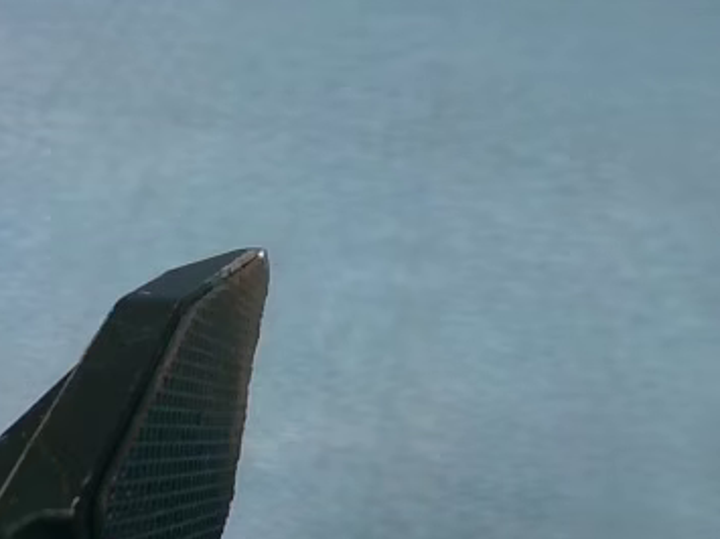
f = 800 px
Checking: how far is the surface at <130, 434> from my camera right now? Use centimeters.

7cm

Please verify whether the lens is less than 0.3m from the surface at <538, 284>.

Yes

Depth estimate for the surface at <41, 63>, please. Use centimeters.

28cm

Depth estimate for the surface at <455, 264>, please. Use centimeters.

22cm

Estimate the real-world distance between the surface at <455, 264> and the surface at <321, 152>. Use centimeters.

6cm

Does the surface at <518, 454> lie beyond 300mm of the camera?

No

